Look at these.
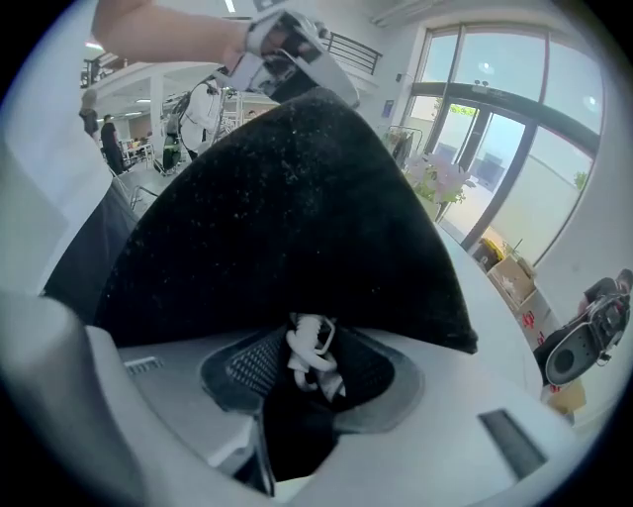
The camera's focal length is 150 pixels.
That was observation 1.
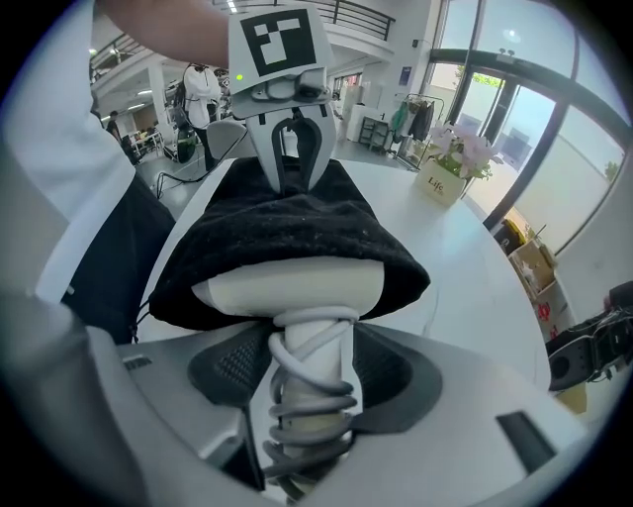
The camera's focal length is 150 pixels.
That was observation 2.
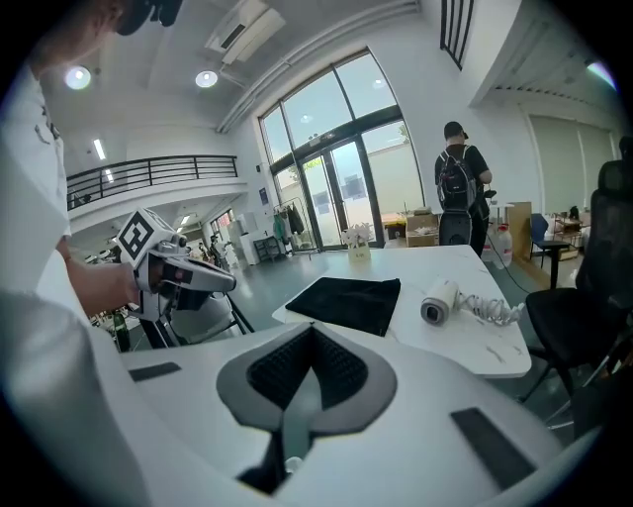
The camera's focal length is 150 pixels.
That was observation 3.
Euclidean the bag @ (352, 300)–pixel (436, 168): 1525 mm
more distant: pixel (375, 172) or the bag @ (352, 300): pixel (375, 172)
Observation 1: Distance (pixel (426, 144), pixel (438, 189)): 3225 mm
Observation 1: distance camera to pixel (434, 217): 330 mm
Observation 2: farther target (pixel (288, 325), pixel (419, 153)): pixel (419, 153)
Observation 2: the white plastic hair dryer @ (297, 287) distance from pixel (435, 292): 178 mm
